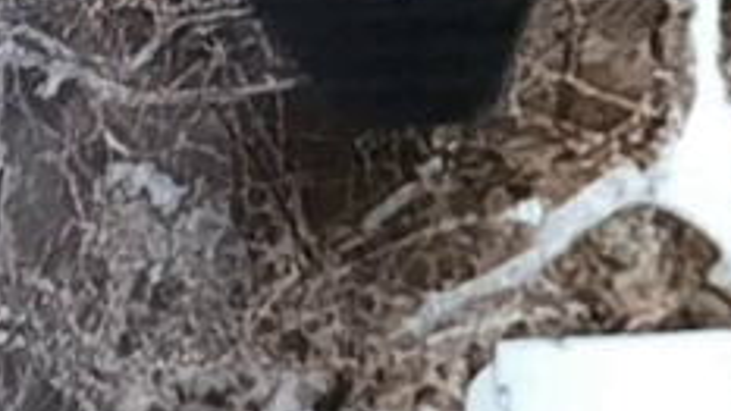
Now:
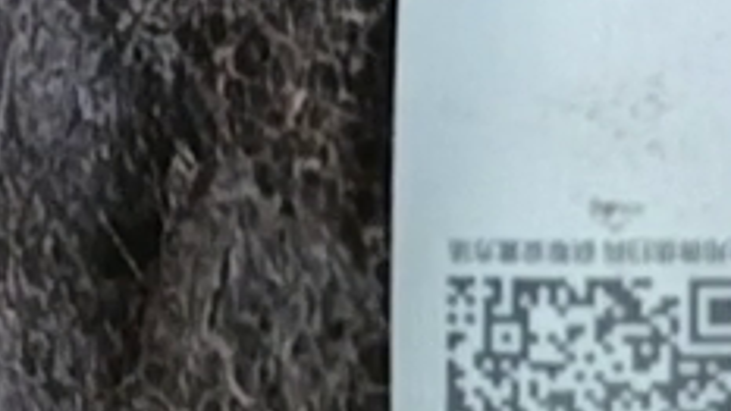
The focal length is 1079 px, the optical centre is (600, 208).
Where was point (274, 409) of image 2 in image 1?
out of view
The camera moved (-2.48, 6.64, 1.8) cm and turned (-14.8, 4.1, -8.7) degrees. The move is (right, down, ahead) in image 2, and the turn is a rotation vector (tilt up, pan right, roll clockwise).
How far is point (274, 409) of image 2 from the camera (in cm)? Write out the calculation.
Same point in image 1: out of view, so can't triangulate
Estimated depth ≈ 10.9 cm
